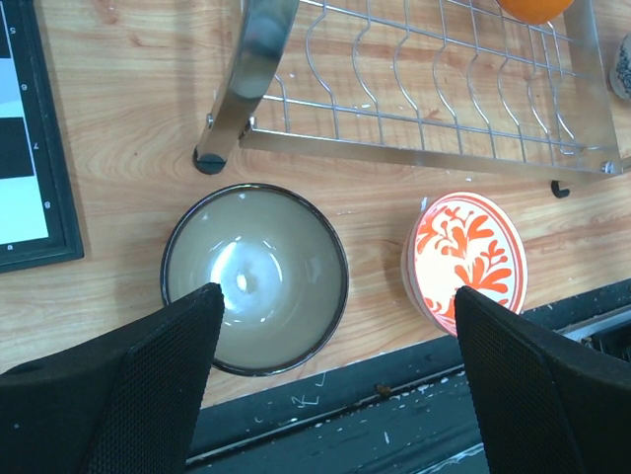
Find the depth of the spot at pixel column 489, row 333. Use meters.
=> The depth is 0.112 meters.
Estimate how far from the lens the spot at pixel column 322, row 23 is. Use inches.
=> Around 14.7 inches.
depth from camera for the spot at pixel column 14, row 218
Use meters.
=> Looks like 0.241 meters.
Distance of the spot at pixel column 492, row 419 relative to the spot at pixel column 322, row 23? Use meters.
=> Somewhere around 0.355 meters.
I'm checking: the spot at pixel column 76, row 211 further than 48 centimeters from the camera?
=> No.
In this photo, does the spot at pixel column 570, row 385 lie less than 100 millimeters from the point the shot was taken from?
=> Yes.
